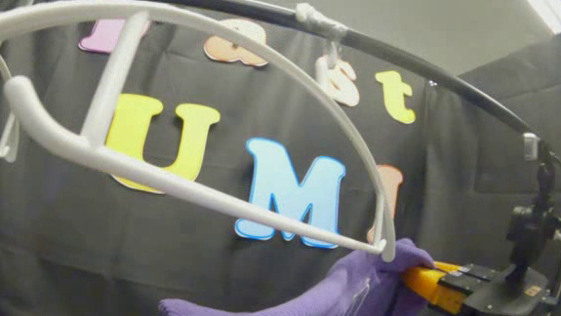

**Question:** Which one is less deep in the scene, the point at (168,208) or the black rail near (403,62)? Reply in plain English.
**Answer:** The black rail near (403,62) is nearer.

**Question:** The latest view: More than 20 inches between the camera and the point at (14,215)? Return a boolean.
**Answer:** True

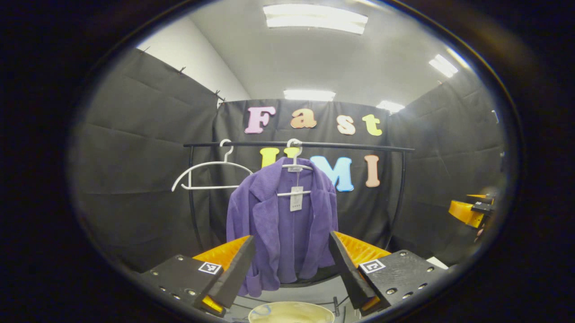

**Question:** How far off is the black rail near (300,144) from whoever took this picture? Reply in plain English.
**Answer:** The camera is 19.2 inches from the black rail near (300,144).

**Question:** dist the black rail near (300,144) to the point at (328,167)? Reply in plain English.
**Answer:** Straight line: 24.3 inches.

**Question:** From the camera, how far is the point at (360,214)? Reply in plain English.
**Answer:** It's about 35.2 inches away.

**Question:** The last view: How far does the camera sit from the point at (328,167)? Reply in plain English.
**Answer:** Somewhere near 40.7 inches.

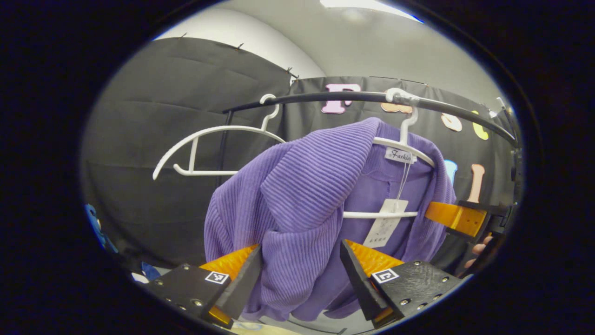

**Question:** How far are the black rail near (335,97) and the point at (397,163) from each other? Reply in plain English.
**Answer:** Just about 6.0 inches.

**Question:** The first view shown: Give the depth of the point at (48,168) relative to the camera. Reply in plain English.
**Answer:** About 26.1 inches.

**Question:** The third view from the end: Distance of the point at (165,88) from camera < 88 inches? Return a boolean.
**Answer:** True

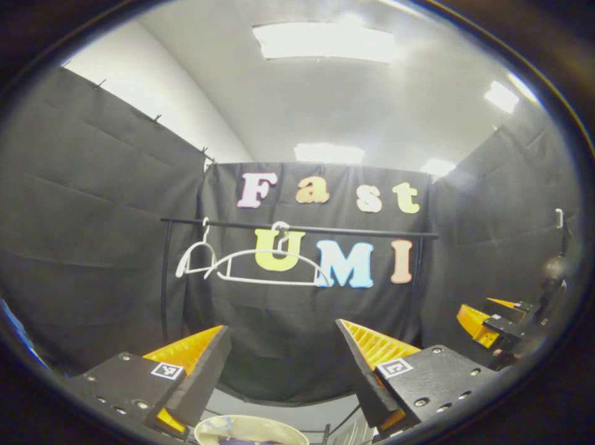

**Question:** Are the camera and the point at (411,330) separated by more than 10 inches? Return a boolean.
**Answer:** True

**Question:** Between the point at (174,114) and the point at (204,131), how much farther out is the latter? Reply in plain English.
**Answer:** The point at (204,131) is farther by 17.0 inches.

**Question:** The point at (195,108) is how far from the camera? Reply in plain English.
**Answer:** That's 58.7 inches.

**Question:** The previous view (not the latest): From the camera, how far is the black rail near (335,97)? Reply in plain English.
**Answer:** 8.5 inches, roughly.

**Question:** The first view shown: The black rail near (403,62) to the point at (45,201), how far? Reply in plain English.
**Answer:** Straight line: 33.9 inches.

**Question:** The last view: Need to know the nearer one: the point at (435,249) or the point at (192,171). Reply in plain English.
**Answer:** The point at (435,249) is closer.

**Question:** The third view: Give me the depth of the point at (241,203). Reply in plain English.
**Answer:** About 5.0 inches.

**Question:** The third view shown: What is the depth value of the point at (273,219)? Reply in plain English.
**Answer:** Maybe 5.0 inches.

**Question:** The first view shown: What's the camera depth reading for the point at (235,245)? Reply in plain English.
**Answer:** 31.9 inches from the camera.

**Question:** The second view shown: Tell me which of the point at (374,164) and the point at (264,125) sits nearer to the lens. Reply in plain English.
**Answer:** The point at (374,164) is closer to the camera.

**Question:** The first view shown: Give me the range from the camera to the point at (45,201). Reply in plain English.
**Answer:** It's 25.4 inches away.

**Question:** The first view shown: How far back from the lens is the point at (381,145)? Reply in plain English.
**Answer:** The camera is 43.3 inches from the point at (381,145).

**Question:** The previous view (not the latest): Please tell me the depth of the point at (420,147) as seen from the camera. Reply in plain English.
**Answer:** Roughly 6.3 inches.

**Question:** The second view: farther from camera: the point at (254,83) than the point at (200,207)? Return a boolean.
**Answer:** True

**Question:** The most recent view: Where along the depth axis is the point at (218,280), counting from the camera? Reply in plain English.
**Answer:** I'd say 45.6 inches.

